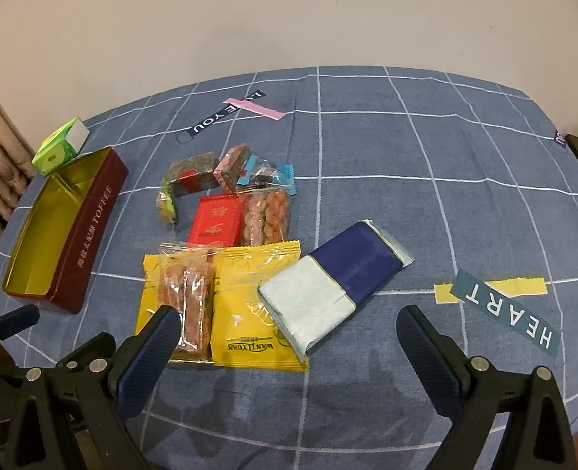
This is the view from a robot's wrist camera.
In this image, the depth of the surface at x=235, y=190 is roughly 0.260 m.
In this image, the depth of the surface at x=406, y=33 is roughly 0.348 m.
In this image, the depth of the surface at x=140, y=324 is roughly 0.200 m.
In this image, the depth of the surface at x=250, y=308 is roughly 0.192 m.
In this image, the depth of the surface at x=253, y=310 is roughly 0.191 m.
